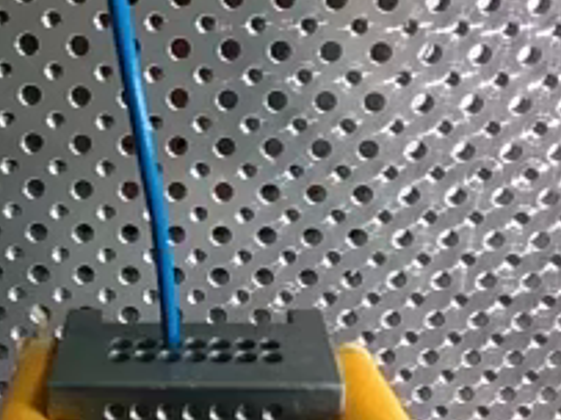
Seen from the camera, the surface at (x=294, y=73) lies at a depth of 34.1 cm.
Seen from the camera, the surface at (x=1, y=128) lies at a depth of 33.2 cm.
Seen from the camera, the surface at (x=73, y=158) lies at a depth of 34.1 cm.
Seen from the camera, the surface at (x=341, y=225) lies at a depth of 36.8 cm.
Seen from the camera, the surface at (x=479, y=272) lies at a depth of 38.6 cm.
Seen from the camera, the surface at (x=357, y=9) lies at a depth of 33.6 cm.
